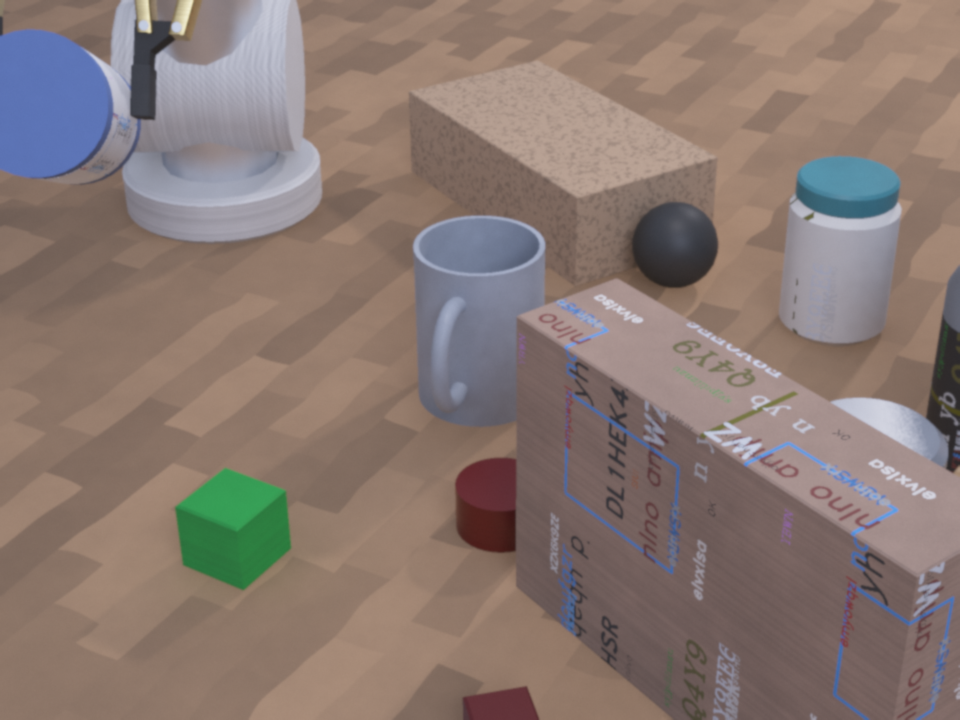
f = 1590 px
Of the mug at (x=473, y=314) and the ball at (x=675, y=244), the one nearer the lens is the mug.
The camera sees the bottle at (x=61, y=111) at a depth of 67 cm.
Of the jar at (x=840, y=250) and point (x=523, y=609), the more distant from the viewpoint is the jar at (x=840, y=250).
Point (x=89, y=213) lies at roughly 117 cm from the camera.
